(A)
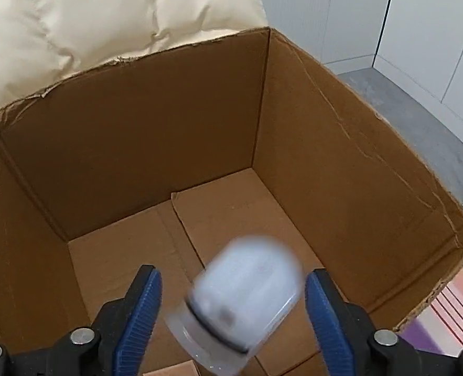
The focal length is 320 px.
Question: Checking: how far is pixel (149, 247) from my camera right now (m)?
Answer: 0.385 m

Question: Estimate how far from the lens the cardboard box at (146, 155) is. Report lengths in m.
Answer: 0.349 m

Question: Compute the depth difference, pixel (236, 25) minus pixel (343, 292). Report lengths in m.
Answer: 0.094 m

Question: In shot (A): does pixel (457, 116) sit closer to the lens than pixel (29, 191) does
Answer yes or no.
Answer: No

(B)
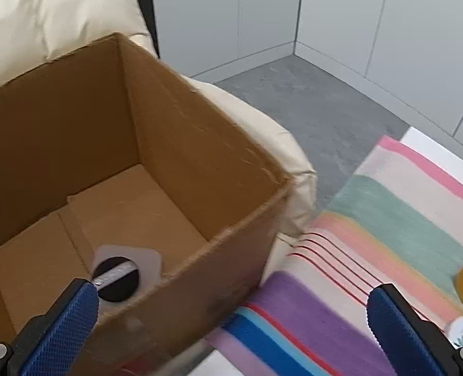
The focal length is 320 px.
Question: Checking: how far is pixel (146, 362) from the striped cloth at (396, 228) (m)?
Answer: 0.331 m

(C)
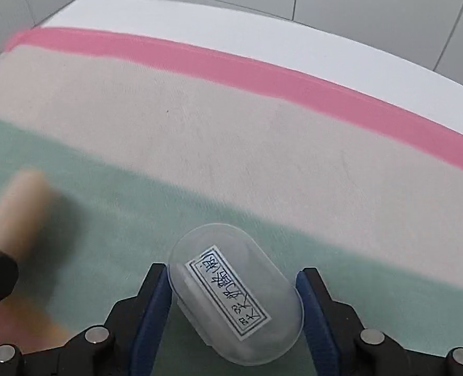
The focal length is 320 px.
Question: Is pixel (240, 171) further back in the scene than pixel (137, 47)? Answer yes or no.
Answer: No

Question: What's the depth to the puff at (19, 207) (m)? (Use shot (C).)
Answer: 0.133 m

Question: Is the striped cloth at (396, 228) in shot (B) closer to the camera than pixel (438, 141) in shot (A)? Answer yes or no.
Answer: Yes

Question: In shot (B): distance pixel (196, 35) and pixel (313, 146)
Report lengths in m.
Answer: 0.612 m

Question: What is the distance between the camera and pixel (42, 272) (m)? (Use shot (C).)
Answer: 0.134 m

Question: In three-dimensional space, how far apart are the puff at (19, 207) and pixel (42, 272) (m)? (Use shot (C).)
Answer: 0.034 m

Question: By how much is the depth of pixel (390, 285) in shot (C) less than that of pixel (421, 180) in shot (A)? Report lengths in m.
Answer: 0.072 m

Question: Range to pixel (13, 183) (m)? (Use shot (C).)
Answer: 0.140 m

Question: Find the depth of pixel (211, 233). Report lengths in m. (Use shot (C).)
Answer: 0.121 m

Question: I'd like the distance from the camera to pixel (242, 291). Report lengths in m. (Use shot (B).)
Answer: 0.305 m

